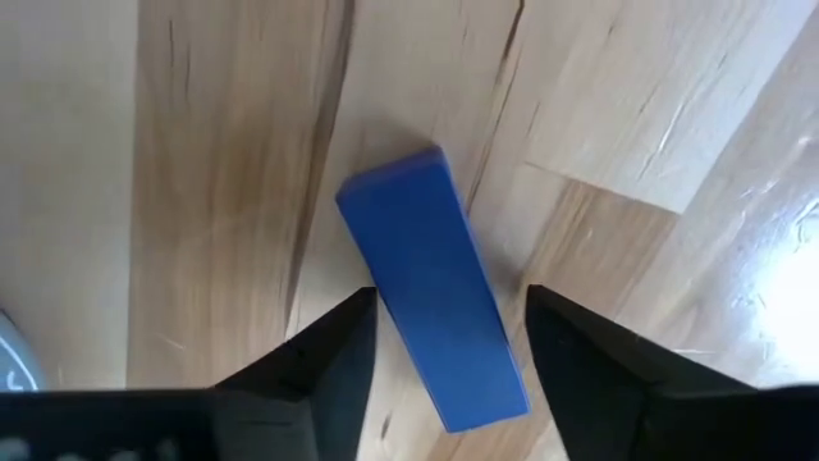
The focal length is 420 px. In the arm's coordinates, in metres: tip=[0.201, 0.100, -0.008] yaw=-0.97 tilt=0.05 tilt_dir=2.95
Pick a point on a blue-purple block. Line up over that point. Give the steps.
Blue-purple block: pixel (435, 288)
Where the gripper would land: (458, 302)
Error right in the image ≈ -0.006 m
Error up in the image ≈ 0.008 m
Image right, in the arm's axes = (cos(yaw), sin(yaw)) = (cos(-0.97), sin(-0.97)) = (0.565, -0.825)
Image up, in the arm's axes = (-sin(yaw), cos(yaw)) = (0.825, 0.565)
Move = error right × image right + error up × image up = -0.006 × (0.565, -0.825) + 0.008 × (0.825, 0.565) = (0.003, 0.009) m
New position = tip + move = (0.201, 0.100) + (0.003, 0.009) = (0.204, 0.109) m
Length of the move = √(0.003² + 0.009²) = 0.009 m
Lined up before the move (within 0.02 m)? 0.009 < 0.02, so yes
